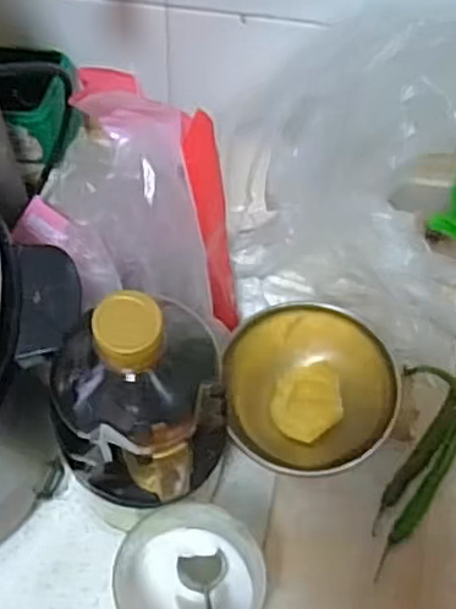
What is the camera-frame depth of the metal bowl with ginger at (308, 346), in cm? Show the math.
Edges: (223, 387), (401, 387)
True size across the line of sight ≈ 13.8 cm
Size in the image = 401 - 223 = 178 px
Focal length ≈ 770 px
Distance from the camera = focal length * true size / size in the image = 770 * 13.8 / 178 = 59.7 cm
